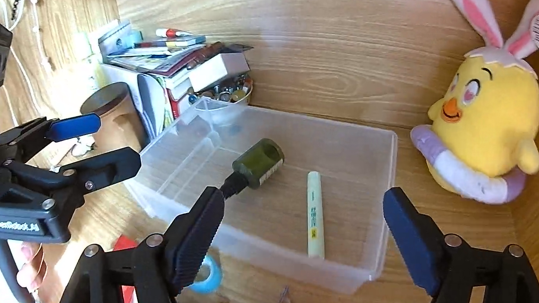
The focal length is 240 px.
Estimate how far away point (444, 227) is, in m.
0.225
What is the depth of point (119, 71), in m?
0.288
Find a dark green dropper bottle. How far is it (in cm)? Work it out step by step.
Location: (257, 165)
Opposite edges: (239, 157), (261, 184)
Span in pixels = √((261 − 239)² + (184 − 157)²) = 35 px
Physical span ≈ 3.9 cm
Distance = focal length × physical span / span in pixels = 240 × 3.9 / 35 = 26.7 cm
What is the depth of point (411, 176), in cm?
29.1
